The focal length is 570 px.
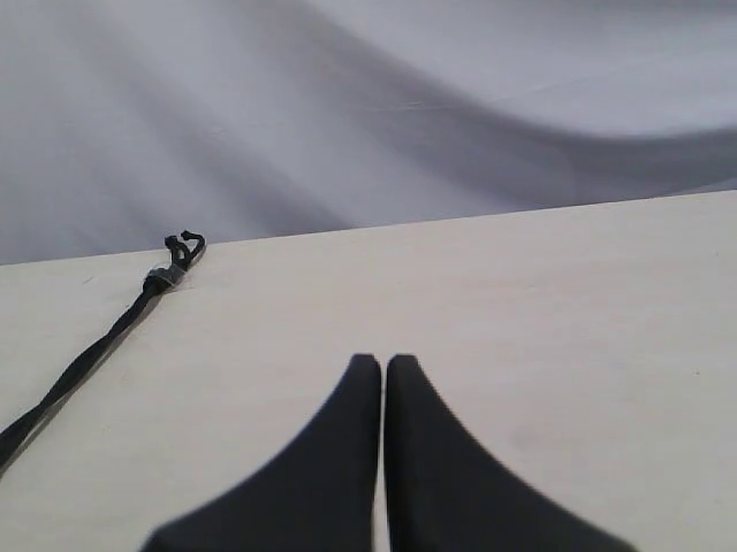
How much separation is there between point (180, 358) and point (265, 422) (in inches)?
5.35

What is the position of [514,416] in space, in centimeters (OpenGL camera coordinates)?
(10.0, -11.2, -38.8)

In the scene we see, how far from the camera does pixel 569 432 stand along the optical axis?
36.9cm

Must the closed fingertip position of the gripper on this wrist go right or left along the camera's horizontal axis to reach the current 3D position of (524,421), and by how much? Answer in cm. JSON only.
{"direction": "right", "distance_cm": 10.4}

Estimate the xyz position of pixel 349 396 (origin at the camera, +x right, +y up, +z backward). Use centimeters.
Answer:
(-0.3, -2.4, -9.6)

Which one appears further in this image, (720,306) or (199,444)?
(720,306)

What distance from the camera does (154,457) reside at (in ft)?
1.328

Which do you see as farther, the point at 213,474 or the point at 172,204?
the point at 172,204

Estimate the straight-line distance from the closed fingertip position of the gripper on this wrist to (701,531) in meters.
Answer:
0.270

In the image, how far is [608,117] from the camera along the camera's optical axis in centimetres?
88.1

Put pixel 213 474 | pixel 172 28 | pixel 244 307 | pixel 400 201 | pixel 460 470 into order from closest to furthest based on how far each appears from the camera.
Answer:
pixel 460 470 → pixel 213 474 → pixel 244 307 → pixel 172 28 → pixel 400 201

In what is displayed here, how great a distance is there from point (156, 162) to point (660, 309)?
0.807m

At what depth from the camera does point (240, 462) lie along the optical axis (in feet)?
1.269

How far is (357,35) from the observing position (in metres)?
0.866

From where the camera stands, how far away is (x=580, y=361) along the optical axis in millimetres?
429

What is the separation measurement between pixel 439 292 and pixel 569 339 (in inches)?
5.30

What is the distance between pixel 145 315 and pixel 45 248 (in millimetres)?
587

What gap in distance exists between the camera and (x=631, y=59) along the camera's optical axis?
842 mm

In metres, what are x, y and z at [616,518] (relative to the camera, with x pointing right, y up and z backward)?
(0.135, -0.144, -0.311)

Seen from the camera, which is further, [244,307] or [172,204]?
[172,204]

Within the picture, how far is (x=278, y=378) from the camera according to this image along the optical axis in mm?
464

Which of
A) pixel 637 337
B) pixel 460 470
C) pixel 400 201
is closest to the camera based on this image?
pixel 460 470

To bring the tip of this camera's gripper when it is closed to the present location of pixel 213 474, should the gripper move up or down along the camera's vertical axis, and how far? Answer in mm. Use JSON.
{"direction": "down", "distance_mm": 115}

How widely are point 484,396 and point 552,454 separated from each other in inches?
2.63

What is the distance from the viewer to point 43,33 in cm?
86.4

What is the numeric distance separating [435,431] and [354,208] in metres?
0.914

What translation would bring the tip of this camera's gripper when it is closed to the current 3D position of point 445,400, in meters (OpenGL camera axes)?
(0.055, -0.074, -0.292)
